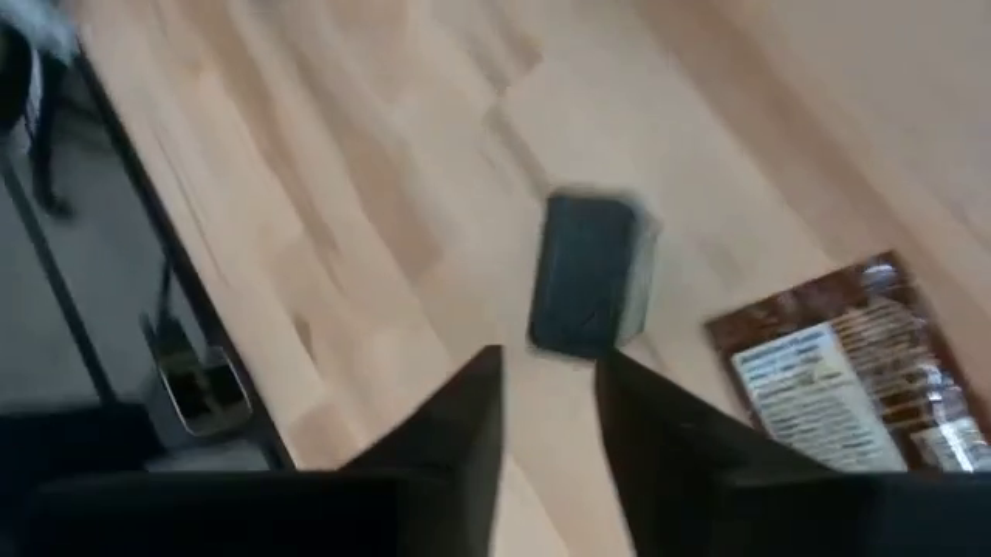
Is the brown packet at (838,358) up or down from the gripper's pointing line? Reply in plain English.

In gripper coordinates, the vertical direction toward the brown packet at (838,358) is down.

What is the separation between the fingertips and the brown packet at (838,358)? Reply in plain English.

The distance separating the brown packet at (838,358) from the fingertips is 16.7 cm.

